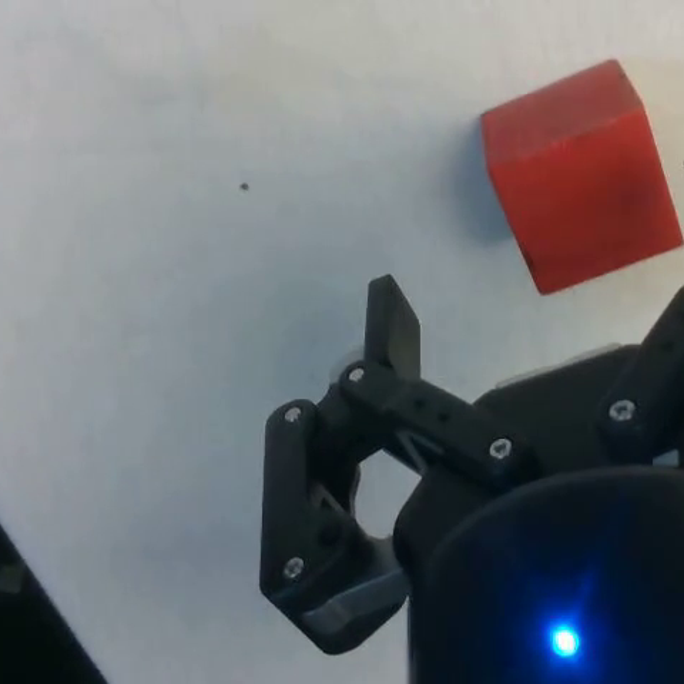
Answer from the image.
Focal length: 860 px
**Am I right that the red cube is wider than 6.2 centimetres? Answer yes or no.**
no

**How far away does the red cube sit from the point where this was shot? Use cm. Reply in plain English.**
Maybe 25.9 centimetres.

